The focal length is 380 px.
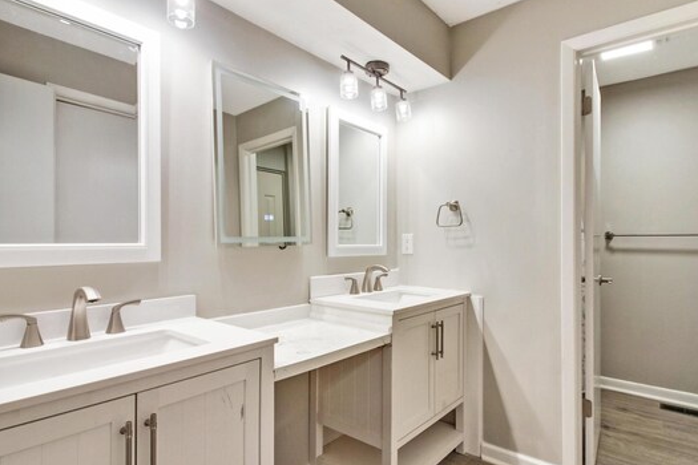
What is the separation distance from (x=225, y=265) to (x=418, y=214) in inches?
51.2

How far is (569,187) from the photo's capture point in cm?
181

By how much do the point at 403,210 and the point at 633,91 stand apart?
6.94 feet

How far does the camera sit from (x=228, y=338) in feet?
3.83

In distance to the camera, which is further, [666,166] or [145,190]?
[666,166]

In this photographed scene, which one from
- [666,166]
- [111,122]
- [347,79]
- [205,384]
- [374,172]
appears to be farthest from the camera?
[666,166]

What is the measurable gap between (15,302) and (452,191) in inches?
78.7

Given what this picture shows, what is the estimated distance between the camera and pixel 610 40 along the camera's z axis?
1.74 m

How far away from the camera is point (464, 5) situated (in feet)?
6.88

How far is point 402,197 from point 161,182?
4.96ft

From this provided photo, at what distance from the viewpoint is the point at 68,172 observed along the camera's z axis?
1.23 m

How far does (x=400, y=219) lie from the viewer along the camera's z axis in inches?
99.6

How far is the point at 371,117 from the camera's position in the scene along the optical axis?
92.8 inches

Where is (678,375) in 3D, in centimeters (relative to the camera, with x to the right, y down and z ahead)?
(242, 105, 268)

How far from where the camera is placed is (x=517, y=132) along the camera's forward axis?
2.02 metres

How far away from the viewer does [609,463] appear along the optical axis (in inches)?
77.5

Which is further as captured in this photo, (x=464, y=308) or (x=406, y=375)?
(x=464, y=308)

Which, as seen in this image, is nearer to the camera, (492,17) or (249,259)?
(249,259)

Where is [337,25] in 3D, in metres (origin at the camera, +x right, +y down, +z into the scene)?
(-0.05, -0.91, 1.74)

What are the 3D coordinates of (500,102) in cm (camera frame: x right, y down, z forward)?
(83, -70, 209)

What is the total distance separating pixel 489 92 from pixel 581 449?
192 cm

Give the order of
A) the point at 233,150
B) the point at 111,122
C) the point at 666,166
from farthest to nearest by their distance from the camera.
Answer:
the point at 666,166, the point at 233,150, the point at 111,122

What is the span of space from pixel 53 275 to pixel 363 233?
58.0 inches
